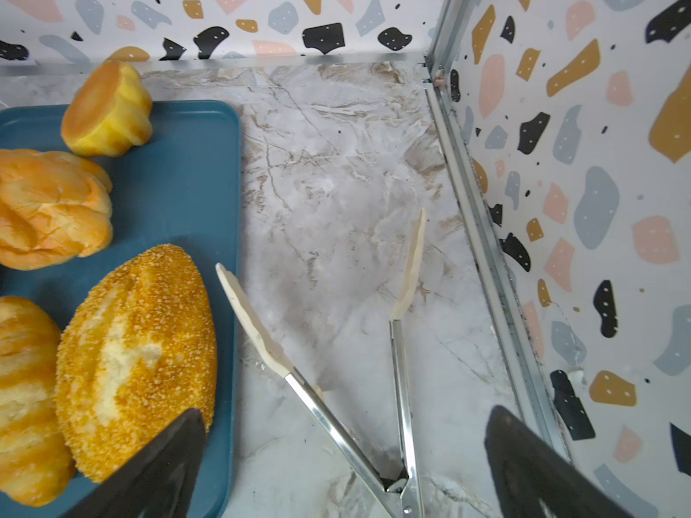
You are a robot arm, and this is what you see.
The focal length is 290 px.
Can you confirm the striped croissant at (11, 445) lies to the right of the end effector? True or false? false
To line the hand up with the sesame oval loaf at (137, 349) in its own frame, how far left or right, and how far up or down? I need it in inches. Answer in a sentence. The sideways and vertical offset from the gripper's axis to the sesame oval loaf at (137, 349) is 5.2 inches left and 1.9 inches down.
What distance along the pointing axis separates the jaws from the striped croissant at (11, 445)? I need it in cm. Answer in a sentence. Projected onto the approach axis, the distance from the fingertips to the striped croissant at (11, 445) comes to 5.4 centimetres.
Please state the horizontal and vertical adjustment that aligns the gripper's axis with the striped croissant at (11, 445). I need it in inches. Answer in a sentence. The in-plane displacement from the gripper axis to the striped croissant at (11, 445) amounts to 8.2 inches left and 3.7 inches down.
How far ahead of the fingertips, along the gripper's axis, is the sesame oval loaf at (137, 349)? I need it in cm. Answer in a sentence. The remaining forward travel before the fingers are even with the sesame oval loaf at (137, 349) is 8.3 centimetres.
